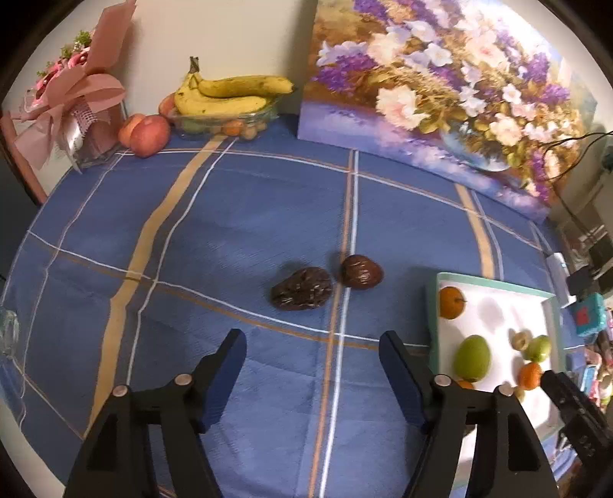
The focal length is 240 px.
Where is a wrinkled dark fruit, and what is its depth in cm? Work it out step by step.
Position in the image: (307, 289)
Edges: (271, 291), (331, 286)
Size in the image = √((331 - 271)² + (291 - 286)²) = 60 px
Physical size ≈ 5.3 cm
Depth = focal length × physical size / size in the image = 240 × 5.3 / 60 = 21.2 cm
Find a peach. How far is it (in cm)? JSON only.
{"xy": [152, 133], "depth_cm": 27.2}
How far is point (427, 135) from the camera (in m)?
0.300
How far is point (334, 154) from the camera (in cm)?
33.0
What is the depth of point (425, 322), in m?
0.223
